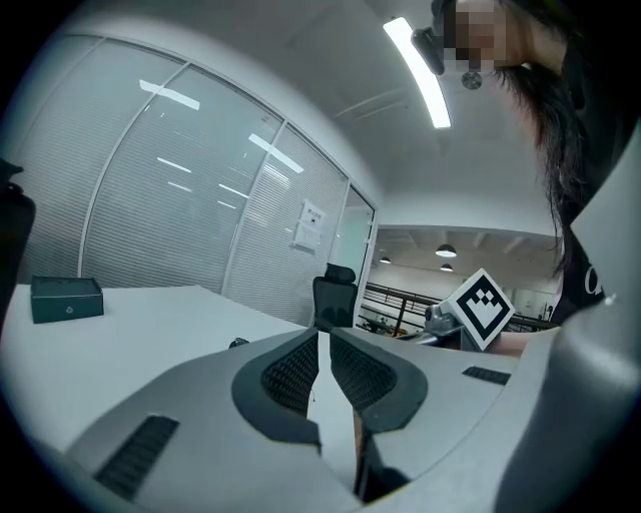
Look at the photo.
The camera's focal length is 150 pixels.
(1) closer to camera: the spot at 327,380 or the spot at 200,247?
A: the spot at 327,380 B: the spot at 200,247
Solution: A: the spot at 327,380
(2) Which is further into the scene, the spot at 304,180 or the spot at 396,224?
A: the spot at 304,180 B: the spot at 396,224
Solution: B: the spot at 396,224
(3) distance camera the spot at 221,232
A: 0.62 m B: 1.54 m C: 0.98 m
Solution: C: 0.98 m
(4) Looking at this photo, is the spot at 298,186 farther from the camera than the spot at 350,259?
A: No B: Yes
Solution: A: No
(5) Q: distance between the spot at 327,380 and the spot at 200,247?
A: 0.15 m B: 1.07 m C: 0.55 m D: 0.28 m
Solution: B: 1.07 m
(6) Tell me how far it is between the spot at 298,186 and the spot at 221,232.
A: 0.83 m B: 1.53 m
Solution: A: 0.83 m
